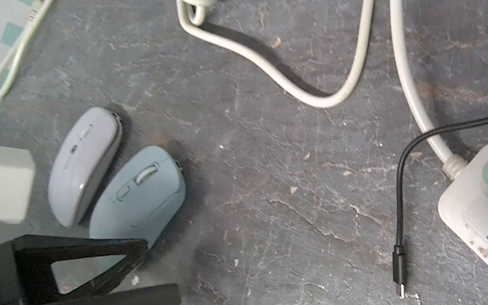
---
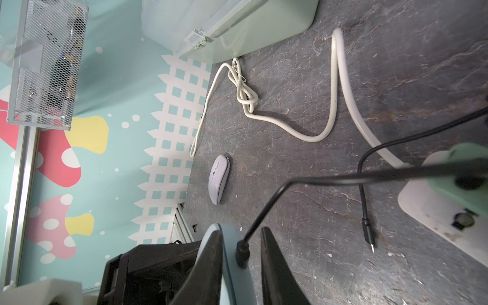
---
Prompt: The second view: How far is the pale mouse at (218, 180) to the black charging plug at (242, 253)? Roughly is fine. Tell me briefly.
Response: That's roughly 301 millimetres.

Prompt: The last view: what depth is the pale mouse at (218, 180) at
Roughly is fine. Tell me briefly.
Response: Looks like 392 millimetres.

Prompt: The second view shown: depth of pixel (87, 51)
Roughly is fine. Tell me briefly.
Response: I'd estimate 473 millimetres.

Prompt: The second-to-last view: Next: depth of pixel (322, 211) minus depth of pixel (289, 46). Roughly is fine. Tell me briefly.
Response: Approximately -42 millimetres.

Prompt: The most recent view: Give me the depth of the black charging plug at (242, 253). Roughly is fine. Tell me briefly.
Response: 95 millimetres or so.

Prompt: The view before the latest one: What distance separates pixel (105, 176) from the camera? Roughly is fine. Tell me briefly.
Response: Maybe 408 millimetres.

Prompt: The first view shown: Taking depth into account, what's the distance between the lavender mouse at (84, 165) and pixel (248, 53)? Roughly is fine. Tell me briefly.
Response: 190 millimetres

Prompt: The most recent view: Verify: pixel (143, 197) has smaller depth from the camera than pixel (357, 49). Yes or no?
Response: no

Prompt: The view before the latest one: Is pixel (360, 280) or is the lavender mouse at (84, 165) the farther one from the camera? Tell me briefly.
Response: The lavender mouse at (84, 165) is the farther one.

